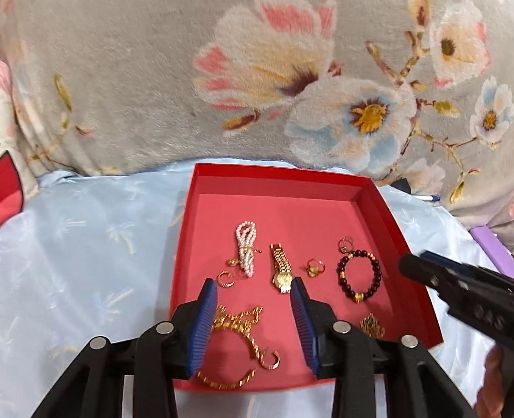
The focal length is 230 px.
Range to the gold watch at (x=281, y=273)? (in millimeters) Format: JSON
{"value_mm": 230}
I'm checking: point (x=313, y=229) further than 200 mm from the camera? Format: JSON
{"value": true}
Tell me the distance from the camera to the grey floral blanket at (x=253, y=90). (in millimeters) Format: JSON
{"value_mm": 289}
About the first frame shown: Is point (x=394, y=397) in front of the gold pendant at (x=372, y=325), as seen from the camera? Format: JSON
{"value": true}
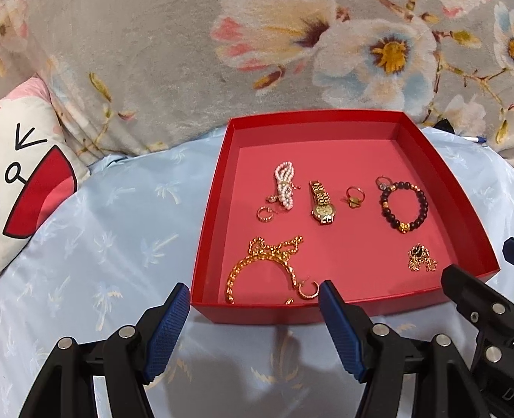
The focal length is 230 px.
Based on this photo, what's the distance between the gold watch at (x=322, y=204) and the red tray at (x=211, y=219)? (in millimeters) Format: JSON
{"value_mm": 108}
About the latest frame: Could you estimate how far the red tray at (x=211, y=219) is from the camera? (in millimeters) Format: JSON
{"value_mm": 189}
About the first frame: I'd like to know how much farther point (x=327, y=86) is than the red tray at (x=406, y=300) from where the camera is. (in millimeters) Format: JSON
{"value_mm": 78}
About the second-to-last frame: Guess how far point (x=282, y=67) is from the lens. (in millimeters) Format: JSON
{"value_mm": 264}
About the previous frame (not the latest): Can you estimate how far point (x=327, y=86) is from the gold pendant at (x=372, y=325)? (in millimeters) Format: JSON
{"value_mm": 305}
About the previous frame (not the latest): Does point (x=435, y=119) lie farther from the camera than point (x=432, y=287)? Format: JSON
{"value": true}
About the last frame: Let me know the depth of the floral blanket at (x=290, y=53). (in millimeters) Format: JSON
{"value_mm": 282}
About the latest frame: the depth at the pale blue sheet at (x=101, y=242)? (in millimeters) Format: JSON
{"value_mm": 240}
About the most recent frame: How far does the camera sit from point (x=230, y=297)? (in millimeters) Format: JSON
{"value_mm": 179}
